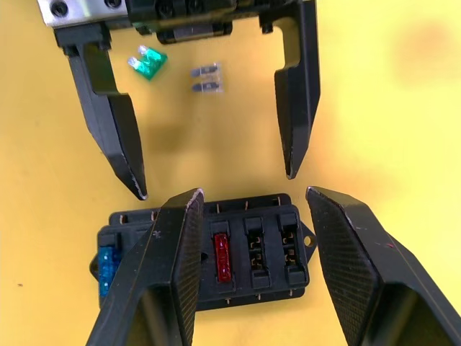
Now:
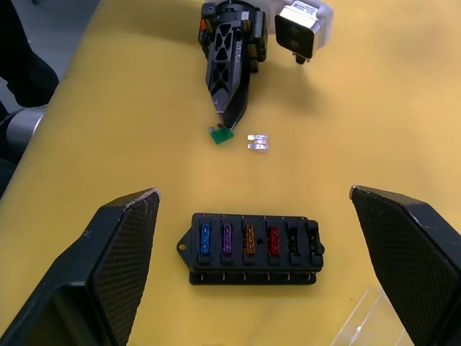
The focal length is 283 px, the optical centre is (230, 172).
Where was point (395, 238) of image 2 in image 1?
on the gripper
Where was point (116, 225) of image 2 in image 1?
on the gripper
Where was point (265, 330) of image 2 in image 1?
out of view
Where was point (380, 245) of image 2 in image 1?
on the gripper
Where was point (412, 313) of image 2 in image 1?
on the gripper
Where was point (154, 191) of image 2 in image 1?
on the gripper
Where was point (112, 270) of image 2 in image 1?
on the gripper
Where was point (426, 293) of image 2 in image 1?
on the gripper
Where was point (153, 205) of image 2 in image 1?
on the gripper
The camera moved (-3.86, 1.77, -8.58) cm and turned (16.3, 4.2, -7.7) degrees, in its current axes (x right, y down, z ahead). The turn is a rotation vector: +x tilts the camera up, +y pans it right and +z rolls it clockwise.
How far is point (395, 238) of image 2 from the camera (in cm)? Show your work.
Same point in image 1: it moves with the camera, so can't triangulate
Estimated depth: about 7.7 cm
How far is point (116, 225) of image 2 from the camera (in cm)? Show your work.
Same point in image 1: it moves with the camera, so can't triangulate
Estimated depth: about 6.8 cm
